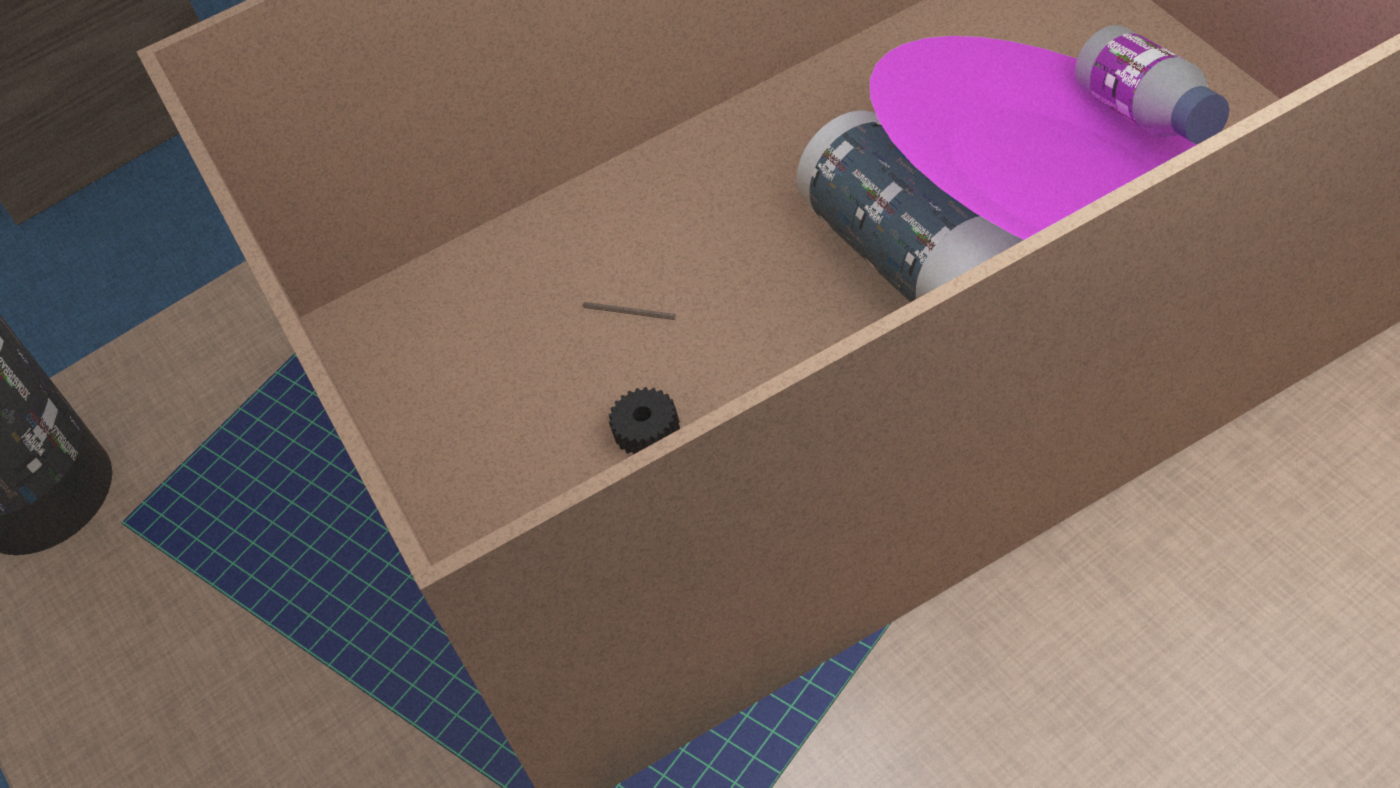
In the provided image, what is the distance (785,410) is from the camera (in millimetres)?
658

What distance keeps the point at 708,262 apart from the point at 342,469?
252 millimetres

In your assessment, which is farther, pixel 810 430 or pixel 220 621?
pixel 220 621

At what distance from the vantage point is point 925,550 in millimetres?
793

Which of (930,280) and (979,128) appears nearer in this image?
(930,280)

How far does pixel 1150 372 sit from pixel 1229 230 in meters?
0.084

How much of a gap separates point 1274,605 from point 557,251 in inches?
18.74

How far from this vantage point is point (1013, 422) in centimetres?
75.3

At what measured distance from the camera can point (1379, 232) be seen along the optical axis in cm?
80.8

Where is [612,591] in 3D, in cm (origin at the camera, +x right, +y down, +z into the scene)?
(-3.7, 8.3, 68.2)

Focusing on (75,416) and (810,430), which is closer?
(810,430)

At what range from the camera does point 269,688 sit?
865 mm

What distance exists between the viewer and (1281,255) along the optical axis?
77.4 cm

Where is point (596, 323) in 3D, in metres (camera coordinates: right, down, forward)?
(-0.063, -0.043, 0.979)

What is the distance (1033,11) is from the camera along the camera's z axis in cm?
108.5

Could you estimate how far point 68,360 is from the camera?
2.073 m

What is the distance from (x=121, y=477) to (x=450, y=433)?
0.206 meters

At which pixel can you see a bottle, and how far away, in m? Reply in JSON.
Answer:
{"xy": [1150, 85], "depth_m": 0.923}
